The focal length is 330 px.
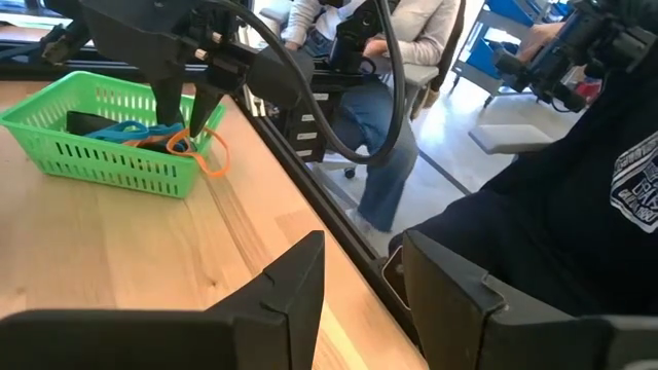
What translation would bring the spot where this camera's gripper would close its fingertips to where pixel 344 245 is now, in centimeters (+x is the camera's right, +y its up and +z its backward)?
(0.3, -3.8, -22.4)

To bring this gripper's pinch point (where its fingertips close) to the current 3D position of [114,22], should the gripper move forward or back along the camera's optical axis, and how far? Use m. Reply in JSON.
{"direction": "forward", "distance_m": 0.064}

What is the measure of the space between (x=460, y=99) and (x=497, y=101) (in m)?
0.64

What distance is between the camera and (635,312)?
59.6cm

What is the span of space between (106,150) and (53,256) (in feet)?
0.30

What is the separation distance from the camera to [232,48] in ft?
0.78

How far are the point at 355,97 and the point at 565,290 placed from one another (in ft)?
1.93

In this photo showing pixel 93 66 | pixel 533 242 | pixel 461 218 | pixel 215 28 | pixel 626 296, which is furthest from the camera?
pixel 461 218

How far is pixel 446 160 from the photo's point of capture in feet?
7.74

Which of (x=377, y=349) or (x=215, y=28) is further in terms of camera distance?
(x=377, y=349)

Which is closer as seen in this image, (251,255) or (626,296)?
(251,255)

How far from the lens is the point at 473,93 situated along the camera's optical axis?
147.17 inches

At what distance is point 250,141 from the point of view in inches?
16.85

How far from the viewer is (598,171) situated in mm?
675

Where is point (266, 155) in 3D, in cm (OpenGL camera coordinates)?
(-8.1, 4.0, -41.4)

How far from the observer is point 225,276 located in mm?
267

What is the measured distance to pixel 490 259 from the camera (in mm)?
751

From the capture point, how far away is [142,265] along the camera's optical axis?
0.835 ft

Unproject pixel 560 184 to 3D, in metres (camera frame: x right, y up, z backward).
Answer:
(0.522, 0.009, -0.754)

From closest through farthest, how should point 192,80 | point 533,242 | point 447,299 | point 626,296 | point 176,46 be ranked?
point 447,299 < point 176,46 < point 192,80 < point 626,296 < point 533,242

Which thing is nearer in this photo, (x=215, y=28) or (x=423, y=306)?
(x=423, y=306)

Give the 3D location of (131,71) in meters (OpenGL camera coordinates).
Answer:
(-0.276, 0.160, -0.452)

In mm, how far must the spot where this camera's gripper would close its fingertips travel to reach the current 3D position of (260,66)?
169

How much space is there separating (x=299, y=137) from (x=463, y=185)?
1727 millimetres

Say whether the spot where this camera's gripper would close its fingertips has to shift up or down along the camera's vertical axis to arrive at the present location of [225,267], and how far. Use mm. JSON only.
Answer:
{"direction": "down", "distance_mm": 46}

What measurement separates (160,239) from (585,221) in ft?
2.52

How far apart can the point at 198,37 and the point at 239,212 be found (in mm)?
173
